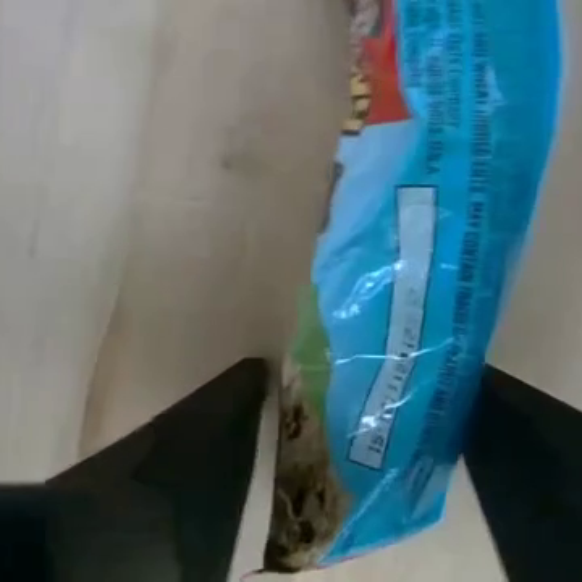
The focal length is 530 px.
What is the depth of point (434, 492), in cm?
9.0
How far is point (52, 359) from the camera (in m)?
0.10
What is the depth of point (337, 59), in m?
0.09
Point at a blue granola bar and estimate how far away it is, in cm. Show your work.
Pixel: (425, 307)
Endpoints: (313, 263), (502, 299)
Apparent size = √((502 - 313)² + (299 - 263)²) = 192 px
Actual size ≈ 3.1 cm
Depth = focal length × actual size / apparent size = 530 × 3.1 / 192 = 8.6 cm
